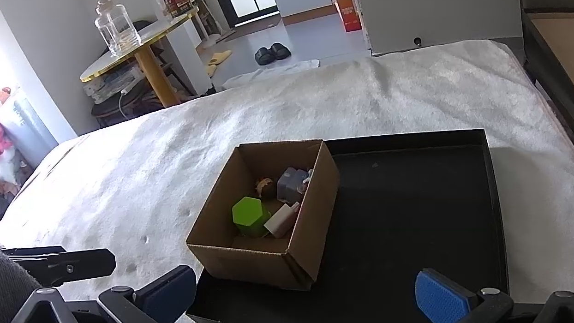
Should a person facing the camera turn left to look at the black tray located at [416, 200]?
Yes.
If someone assumed the green hexagonal block located at [249, 214] was exactly as large as the box located at [288, 262], would they overestimate or underestimate the size of the green hexagonal block located at [249, 214]?
Overestimate.
